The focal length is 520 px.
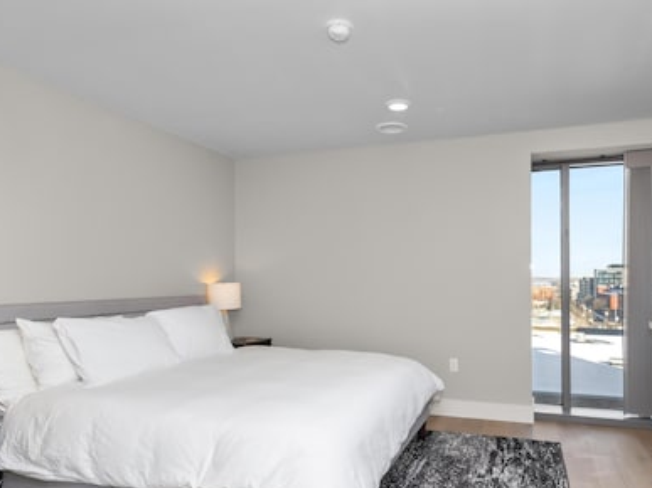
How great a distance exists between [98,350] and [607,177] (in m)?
4.29

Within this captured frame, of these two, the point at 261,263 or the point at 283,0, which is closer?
the point at 283,0

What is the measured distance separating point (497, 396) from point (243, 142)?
3.26 meters

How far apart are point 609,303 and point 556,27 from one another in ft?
9.30

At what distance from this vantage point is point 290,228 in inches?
210

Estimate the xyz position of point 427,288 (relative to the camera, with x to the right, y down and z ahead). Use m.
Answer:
(0.95, 0.42, 4.75)

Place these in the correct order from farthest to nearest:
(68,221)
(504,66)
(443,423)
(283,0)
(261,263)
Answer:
1. (261,263)
2. (443,423)
3. (68,221)
4. (504,66)
5. (283,0)

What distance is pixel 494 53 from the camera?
2.89 meters

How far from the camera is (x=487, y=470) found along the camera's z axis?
10.7 feet

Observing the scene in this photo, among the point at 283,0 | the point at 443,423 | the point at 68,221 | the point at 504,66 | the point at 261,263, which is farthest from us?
the point at 261,263

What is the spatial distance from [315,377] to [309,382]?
0.14 meters

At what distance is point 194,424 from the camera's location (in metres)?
2.36

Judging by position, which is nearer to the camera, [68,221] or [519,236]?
[68,221]

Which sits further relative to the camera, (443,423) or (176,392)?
(443,423)

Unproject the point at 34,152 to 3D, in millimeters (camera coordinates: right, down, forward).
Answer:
(-1843, -578, 3508)

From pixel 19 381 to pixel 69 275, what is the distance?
2.92 feet

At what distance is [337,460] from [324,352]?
1926mm

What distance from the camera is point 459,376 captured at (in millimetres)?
4600

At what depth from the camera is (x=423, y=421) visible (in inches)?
149

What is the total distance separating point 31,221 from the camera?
136 inches

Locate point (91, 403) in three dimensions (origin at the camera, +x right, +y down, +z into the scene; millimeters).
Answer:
(-1161, 800, 2672)

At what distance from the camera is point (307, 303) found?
5.23 metres

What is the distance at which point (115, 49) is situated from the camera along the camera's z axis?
3.01 meters
